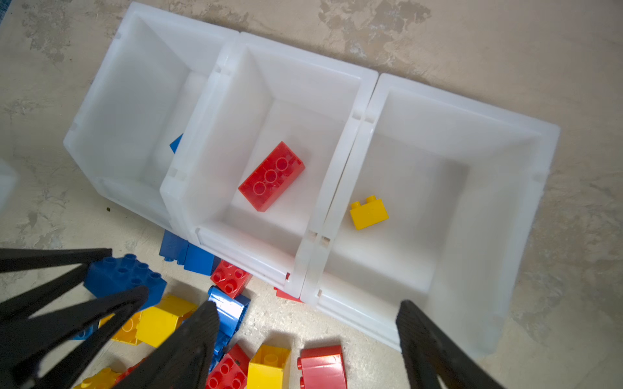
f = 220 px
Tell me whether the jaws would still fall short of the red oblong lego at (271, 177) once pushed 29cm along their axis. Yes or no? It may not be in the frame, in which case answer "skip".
No.

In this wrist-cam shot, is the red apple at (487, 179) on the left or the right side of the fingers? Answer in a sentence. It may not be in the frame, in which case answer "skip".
skip

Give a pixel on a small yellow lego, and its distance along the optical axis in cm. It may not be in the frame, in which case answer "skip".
(369, 212), 20.9cm

